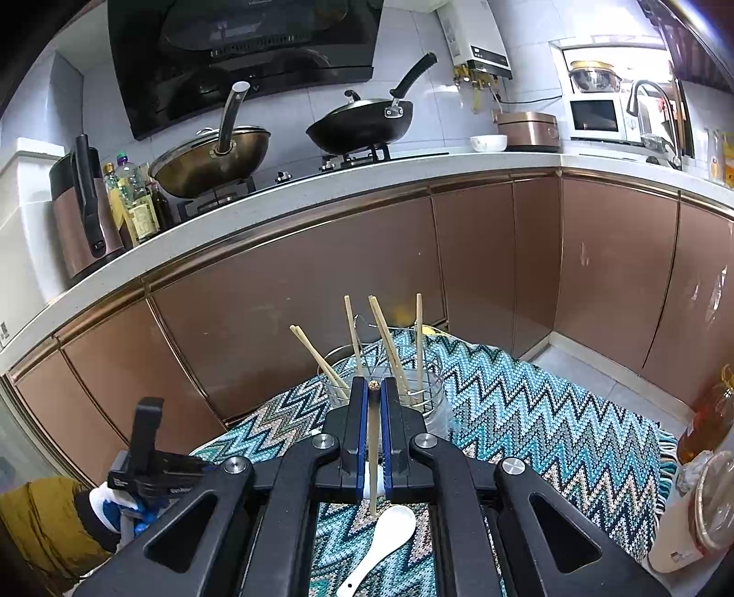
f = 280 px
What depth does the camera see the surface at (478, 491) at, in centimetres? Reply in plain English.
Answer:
The z-distance from the camera to the surface at (478, 491) is 6.4 cm.
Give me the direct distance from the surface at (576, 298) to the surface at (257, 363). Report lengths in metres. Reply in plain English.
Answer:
The vector from the surface at (576, 298) to the surface at (257, 363) has a length of 1.079 m.
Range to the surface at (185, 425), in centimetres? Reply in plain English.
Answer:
The surface at (185, 425) lies at roughly 46.4 cm from the camera.
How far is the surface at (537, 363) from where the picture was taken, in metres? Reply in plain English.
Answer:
The surface at (537, 363) lies at roughly 1.029 m from the camera.
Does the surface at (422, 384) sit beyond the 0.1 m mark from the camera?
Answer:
yep
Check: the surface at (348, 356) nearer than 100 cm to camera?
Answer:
yep
